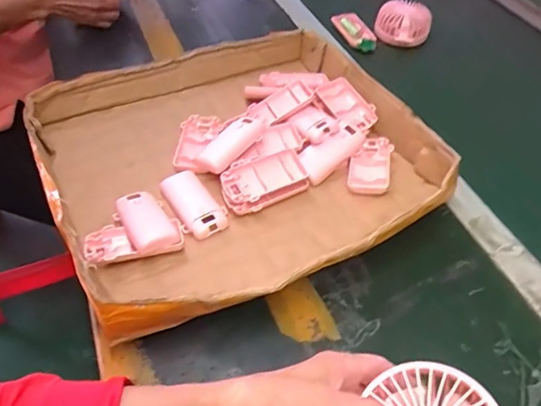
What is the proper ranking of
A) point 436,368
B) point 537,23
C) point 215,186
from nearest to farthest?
point 436,368, point 215,186, point 537,23

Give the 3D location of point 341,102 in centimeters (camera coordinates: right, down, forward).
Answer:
(9.4, -13.3, 62.2)

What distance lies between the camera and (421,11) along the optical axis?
2.422 ft

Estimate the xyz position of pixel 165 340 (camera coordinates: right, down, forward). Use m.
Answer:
(-0.094, 0.124, 0.422)

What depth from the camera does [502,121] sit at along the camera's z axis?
36.21 inches

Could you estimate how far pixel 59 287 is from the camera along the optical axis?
1128 mm

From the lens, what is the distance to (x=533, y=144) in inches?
36.68

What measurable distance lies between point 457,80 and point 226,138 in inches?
21.76

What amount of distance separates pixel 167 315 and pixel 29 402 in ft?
0.373

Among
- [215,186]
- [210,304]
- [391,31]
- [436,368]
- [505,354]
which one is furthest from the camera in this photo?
[391,31]

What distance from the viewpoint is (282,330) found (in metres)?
0.438

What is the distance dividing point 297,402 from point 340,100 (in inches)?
17.15

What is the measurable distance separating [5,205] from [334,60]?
0.678 m

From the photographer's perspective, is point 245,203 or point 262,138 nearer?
point 245,203

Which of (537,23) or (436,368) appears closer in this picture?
(436,368)

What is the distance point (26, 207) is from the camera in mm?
936

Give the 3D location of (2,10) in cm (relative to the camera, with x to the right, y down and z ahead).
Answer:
(-34.6, -24.8, 60.3)

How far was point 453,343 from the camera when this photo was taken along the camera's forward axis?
17.02 inches

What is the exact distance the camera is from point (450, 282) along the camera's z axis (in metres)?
0.475

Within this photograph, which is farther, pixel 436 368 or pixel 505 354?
pixel 505 354

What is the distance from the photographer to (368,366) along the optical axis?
12.78 inches

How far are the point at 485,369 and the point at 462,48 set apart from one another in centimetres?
65.2

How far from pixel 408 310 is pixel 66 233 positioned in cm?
32.7
